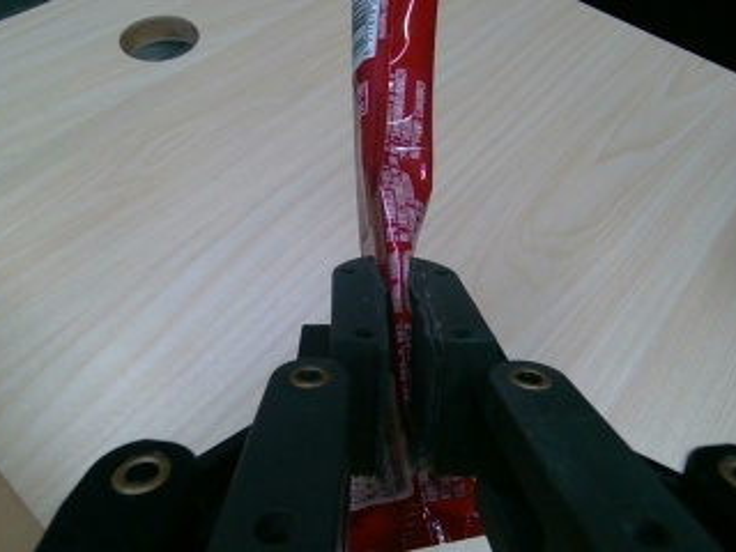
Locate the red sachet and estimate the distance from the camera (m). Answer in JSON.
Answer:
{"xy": [389, 127], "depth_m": 0.103}

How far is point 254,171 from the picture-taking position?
261 mm

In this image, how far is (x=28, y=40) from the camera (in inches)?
12.07

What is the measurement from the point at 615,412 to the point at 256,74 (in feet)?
0.869

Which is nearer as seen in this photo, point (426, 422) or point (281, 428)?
point (281, 428)

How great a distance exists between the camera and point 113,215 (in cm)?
23.8

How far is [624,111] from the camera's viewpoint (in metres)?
0.314

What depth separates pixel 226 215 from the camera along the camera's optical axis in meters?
0.243

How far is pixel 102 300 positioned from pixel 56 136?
0.372 ft

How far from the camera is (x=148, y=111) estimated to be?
0.279 metres

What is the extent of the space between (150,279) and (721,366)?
0.834 ft

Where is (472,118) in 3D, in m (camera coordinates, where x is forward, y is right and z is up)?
(0.298, 0.062, 0.093)

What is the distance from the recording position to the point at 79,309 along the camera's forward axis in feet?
0.688

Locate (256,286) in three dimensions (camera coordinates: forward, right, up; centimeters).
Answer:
(22.3, -5.0, -0.5)

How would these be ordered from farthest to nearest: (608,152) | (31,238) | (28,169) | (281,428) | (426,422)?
(608,152)
(28,169)
(31,238)
(426,422)
(281,428)

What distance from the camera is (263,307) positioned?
218 millimetres

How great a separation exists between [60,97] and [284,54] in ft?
0.443

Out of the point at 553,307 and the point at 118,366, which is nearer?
the point at 118,366
